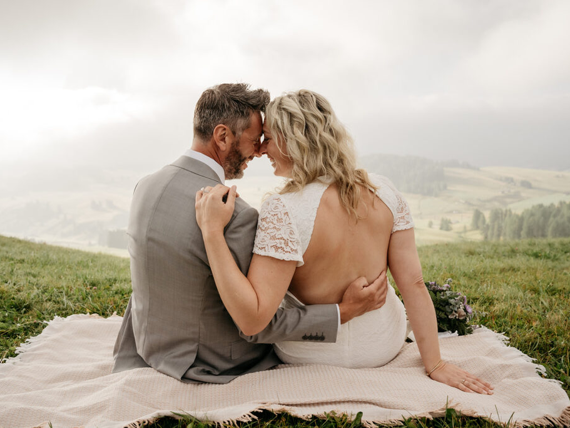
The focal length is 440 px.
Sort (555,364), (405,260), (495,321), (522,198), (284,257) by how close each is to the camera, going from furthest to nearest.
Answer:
(522,198), (495,321), (555,364), (405,260), (284,257)

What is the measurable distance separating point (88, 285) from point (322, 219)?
4.22m

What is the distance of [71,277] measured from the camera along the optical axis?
19.4ft

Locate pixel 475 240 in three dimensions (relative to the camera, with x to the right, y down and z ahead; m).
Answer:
(5.35, 0.74, 12.30)

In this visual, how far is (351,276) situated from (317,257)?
29cm

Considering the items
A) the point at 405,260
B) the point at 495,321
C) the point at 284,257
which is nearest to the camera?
the point at 284,257

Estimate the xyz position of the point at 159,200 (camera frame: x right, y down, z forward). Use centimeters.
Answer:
(-73, -8, 253)

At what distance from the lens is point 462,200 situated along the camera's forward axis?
73.6 metres

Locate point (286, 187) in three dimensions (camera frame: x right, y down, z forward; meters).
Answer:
(0.01, -0.17, 2.74)

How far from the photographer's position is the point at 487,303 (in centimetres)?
484

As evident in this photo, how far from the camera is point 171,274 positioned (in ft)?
8.37

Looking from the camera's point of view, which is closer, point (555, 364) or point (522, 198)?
point (555, 364)

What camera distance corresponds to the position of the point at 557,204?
139 feet

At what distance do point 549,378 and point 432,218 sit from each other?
63.9m

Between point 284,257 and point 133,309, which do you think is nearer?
point 284,257

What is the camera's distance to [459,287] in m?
5.59

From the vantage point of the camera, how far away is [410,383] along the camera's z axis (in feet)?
8.90

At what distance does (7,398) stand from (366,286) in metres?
2.35

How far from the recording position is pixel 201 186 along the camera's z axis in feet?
8.52

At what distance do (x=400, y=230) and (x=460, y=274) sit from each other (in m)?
4.02

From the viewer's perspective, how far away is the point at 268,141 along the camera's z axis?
9.82 feet

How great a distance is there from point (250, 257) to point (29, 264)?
19.3 ft

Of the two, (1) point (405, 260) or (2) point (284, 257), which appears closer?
(2) point (284, 257)
